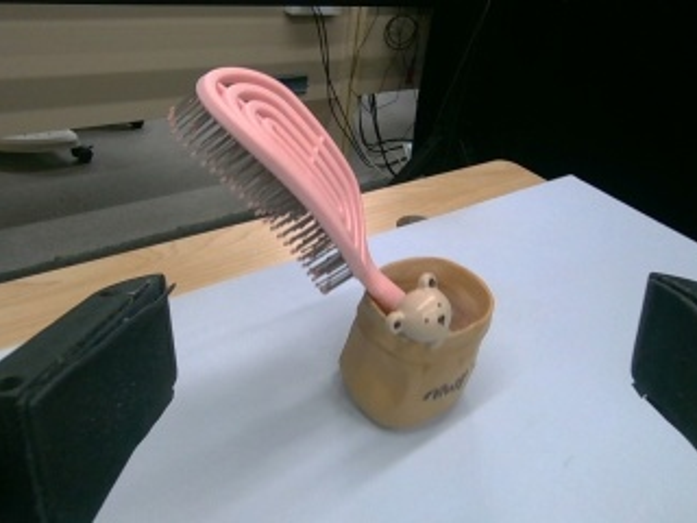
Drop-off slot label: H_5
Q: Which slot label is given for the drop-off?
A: The drop-off slot label is H_5.
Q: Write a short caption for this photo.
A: A pink hairbrush stands in a tan holder with a small bear face on it, on a white surface between two dark gripper fingers.
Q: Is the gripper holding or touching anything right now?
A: No, its fingers are open and not holding or touching anything.
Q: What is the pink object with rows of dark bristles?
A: A hairbrush
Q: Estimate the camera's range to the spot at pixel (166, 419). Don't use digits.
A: twenty-seven centimetres
